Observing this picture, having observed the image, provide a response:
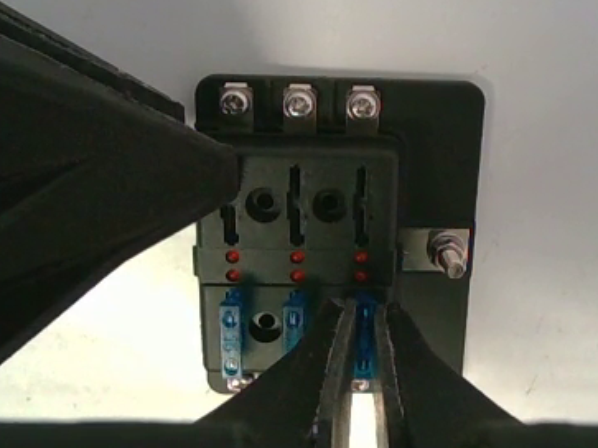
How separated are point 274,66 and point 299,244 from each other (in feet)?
0.146

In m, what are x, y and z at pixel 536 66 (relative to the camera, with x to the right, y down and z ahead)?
(0.060, -0.040, 0.157)

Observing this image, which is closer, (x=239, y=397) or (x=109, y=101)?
(x=239, y=397)

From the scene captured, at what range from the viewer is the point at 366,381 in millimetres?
164

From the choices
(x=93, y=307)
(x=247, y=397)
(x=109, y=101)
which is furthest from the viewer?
(x=93, y=307)

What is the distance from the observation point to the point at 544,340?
0.178m

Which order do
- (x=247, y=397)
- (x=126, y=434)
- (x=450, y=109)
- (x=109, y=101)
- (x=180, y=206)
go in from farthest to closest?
(x=450, y=109) > (x=180, y=206) > (x=109, y=101) > (x=247, y=397) > (x=126, y=434)

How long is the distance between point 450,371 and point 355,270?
0.192 feet

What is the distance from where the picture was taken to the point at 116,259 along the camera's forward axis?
0.419ft

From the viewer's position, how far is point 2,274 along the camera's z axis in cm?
11.3

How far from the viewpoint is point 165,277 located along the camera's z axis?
0.177 metres

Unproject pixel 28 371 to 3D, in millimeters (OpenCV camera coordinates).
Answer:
(-74, 41, 187)

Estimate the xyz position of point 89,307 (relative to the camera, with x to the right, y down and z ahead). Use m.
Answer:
(-0.056, 0.022, 0.181)

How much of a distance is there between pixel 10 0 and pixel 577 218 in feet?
0.494

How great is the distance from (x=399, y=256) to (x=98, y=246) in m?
0.072

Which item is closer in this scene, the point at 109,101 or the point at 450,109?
the point at 109,101

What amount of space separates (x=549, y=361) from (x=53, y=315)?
0.434ft

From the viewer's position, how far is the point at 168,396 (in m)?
0.187

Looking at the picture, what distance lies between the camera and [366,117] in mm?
155

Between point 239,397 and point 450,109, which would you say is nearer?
point 239,397

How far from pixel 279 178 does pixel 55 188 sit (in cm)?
5.2

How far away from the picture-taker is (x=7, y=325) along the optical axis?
114 mm

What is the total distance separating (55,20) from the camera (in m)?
0.160
